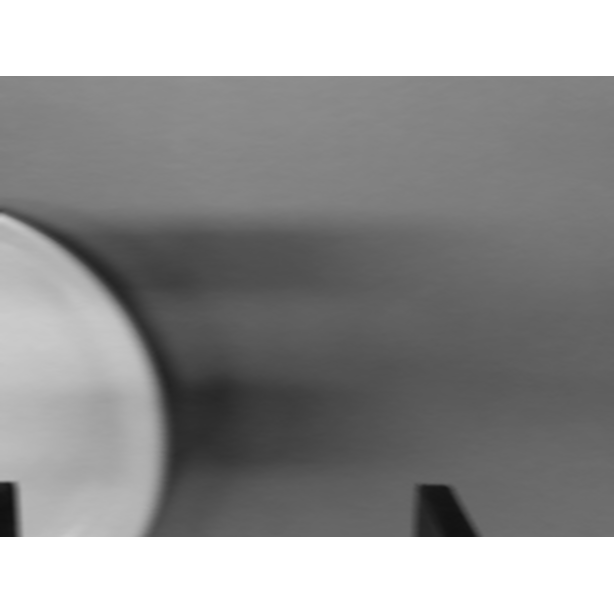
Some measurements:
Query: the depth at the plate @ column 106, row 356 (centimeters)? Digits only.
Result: 28.1
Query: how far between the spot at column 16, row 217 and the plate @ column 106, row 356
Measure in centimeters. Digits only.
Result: 6.9
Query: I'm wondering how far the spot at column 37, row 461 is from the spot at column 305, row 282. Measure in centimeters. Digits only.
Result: 14.1
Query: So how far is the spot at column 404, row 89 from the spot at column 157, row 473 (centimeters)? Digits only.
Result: 18.8
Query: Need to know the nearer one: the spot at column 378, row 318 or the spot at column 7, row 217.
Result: spot at column 7, row 217
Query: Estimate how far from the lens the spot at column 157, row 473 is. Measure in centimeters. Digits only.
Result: 28.1
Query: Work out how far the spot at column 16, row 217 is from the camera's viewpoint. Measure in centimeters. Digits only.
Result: 27.0
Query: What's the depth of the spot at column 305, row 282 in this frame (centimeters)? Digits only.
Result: 28.9
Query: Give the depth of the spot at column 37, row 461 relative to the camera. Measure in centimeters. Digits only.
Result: 29.4
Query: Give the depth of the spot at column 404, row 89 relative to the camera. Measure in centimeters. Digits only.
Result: 27.2
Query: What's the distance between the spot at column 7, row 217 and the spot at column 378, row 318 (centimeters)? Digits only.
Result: 15.8
